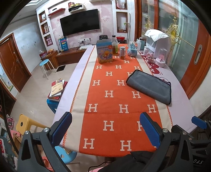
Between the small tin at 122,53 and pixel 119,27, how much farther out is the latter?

~105.2 cm.

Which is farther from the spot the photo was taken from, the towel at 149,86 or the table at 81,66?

The table.

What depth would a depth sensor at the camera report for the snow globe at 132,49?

~66.4 cm.

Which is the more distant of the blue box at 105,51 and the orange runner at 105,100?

The blue box.

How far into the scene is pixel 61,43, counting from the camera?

~195.4 cm.

